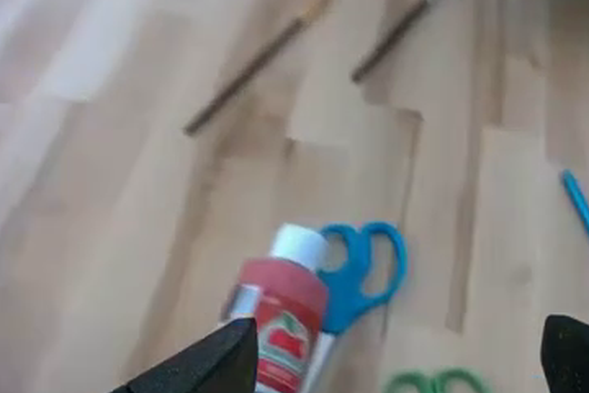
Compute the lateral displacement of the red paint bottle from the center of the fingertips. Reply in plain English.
The lateral move that lines the hand up with the red paint bottle is 4.5cm to the left.
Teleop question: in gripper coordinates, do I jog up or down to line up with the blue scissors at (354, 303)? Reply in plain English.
In the tool frame, pointing straight at the blue scissors at (354, 303) requires the gripper to move down.
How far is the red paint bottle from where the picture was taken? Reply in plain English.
The red paint bottle sits 25.1cm from the camera.
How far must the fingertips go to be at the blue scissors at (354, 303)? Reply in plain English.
Straight-line range from the fingertips to the blue scissors at (354, 303): 18.8cm.
